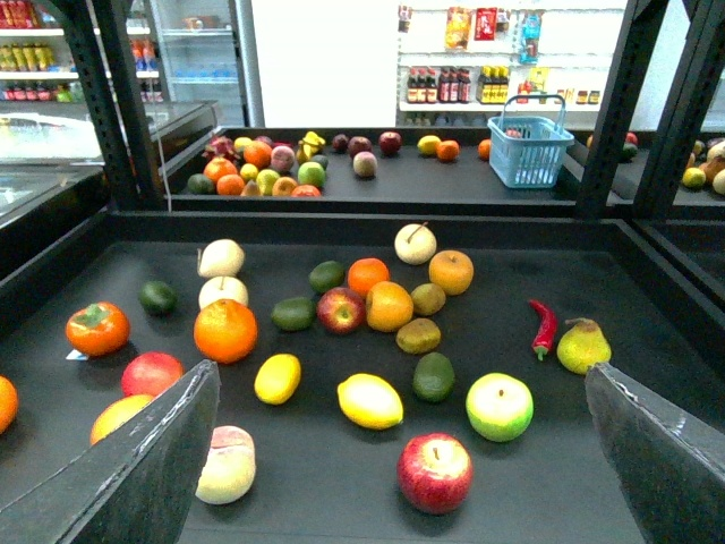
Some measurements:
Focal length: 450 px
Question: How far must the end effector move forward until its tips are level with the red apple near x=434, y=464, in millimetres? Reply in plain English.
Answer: Close to 248 mm.

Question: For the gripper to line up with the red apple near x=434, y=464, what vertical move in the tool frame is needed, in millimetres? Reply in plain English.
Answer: Approximately 353 mm down.

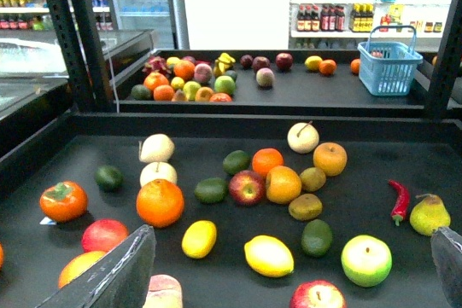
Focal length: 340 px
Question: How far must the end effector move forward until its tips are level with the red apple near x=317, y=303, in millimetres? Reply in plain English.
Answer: Close to 248 mm.

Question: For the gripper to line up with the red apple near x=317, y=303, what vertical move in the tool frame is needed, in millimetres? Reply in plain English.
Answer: Approximately 354 mm down.

